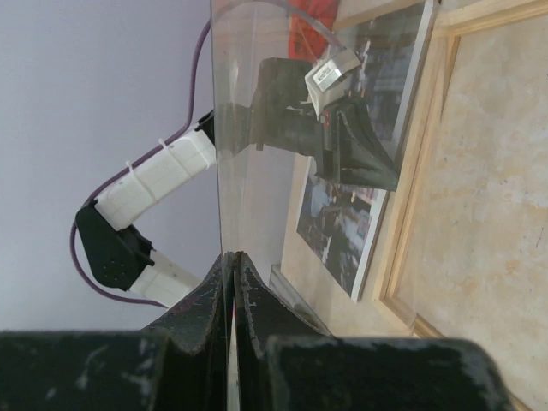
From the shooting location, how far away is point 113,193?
472 mm

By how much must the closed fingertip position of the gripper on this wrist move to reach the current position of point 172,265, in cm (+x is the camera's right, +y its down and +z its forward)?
(-14.2, 7.1, 41.4)

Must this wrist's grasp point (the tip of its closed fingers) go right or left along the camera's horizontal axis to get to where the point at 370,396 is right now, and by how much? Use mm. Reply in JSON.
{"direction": "right", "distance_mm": 24}

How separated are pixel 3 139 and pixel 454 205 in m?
0.850

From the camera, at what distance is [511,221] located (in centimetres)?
32.1

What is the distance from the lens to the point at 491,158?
1.137ft

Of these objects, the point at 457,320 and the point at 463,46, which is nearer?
the point at 457,320

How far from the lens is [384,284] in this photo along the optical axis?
0.458m

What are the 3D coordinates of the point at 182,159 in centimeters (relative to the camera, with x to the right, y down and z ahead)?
(-12.2, -6.1, 48.5)

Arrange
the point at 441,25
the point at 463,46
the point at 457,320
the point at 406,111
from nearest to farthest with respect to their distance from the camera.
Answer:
the point at 457,320 < the point at 463,46 < the point at 441,25 < the point at 406,111

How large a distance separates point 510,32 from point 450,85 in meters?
0.074

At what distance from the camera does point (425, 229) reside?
42.2 cm

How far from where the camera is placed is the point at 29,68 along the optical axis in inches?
28.85

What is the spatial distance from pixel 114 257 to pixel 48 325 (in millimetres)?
524

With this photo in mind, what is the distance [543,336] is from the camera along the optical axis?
0.288 m

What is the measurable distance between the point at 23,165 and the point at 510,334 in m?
0.886

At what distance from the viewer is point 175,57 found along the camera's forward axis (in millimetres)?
810

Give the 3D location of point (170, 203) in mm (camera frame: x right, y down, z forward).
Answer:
(-246, -5, 862)

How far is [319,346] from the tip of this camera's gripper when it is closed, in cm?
11.7

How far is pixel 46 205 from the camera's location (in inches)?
31.06

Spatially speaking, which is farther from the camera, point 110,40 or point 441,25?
point 110,40

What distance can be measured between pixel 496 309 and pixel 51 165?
32.85 inches

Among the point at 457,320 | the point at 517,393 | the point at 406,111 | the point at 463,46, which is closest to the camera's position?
the point at 517,393

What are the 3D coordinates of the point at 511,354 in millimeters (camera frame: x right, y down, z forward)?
(190, 120, 310)

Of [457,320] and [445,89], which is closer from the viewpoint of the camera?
[457,320]

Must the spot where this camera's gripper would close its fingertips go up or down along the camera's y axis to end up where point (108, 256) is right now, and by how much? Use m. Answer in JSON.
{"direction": "down", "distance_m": 0.048}

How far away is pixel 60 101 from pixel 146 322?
1.818 feet
